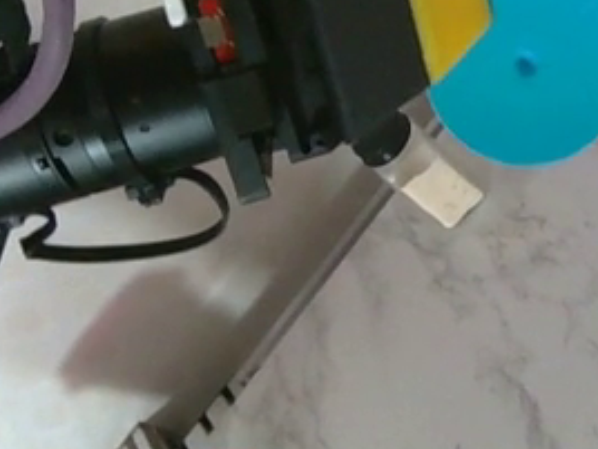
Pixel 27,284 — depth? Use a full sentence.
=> Pixel 27,284 sits 69.5 cm from the camera.
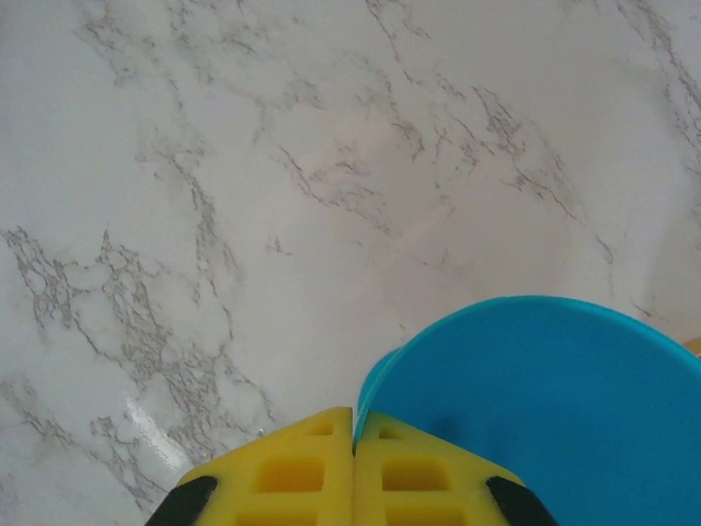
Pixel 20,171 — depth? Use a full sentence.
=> Pixel 20,171 sits 24.5 cm from the camera.
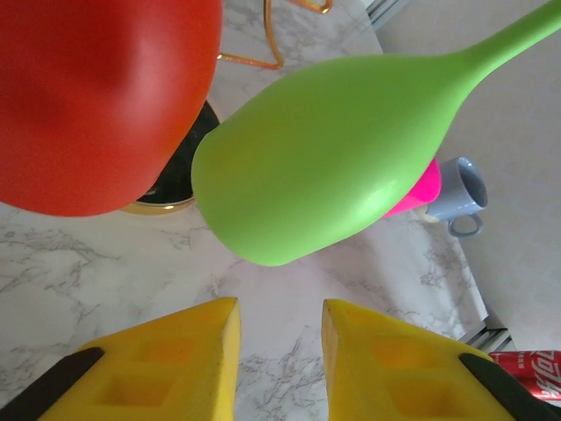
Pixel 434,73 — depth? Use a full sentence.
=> Pixel 434,73 sits 11.2 cm from the camera.
